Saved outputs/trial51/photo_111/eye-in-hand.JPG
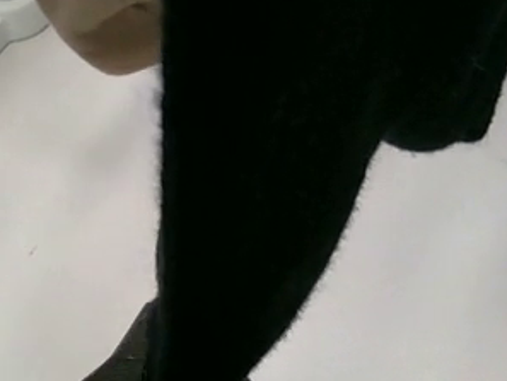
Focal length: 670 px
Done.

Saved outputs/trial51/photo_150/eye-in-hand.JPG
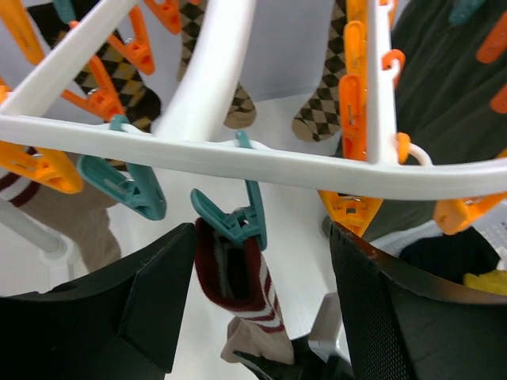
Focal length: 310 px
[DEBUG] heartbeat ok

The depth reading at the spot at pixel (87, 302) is 0.060 metres.
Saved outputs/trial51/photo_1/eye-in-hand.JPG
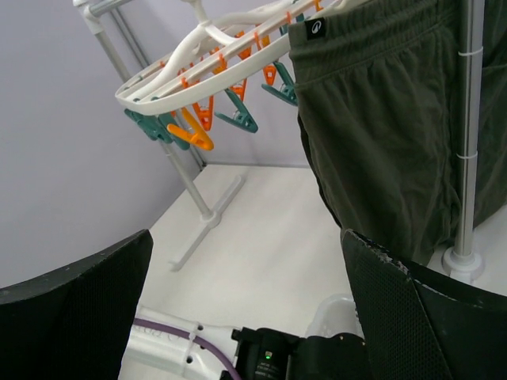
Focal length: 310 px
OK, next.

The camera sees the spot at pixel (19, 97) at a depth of 0.751 metres.
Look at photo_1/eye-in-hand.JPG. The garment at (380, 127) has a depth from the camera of 0.328 metres.
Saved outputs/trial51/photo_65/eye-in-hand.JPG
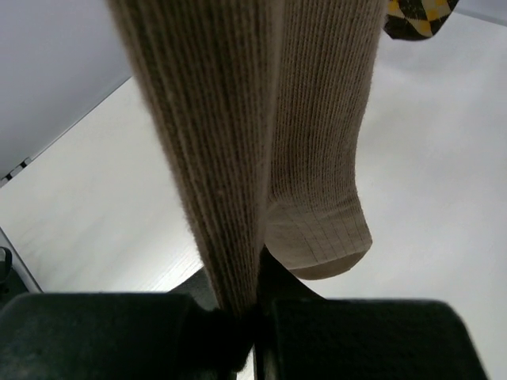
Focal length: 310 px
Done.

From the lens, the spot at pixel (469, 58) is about 0.436 metres away.
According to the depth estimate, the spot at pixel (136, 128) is 0.496 metres from the camera.
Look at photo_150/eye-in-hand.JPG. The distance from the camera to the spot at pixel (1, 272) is 0.517 metres.
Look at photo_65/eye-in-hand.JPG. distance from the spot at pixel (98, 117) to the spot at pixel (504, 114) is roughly 0.598 metres
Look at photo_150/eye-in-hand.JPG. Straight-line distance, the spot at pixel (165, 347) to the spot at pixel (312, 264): 0.512 metres.
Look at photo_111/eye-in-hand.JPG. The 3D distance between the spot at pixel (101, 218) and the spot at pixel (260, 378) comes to 0.132 metres.
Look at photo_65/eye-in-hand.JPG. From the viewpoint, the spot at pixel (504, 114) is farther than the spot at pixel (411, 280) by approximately 0.066 metres.
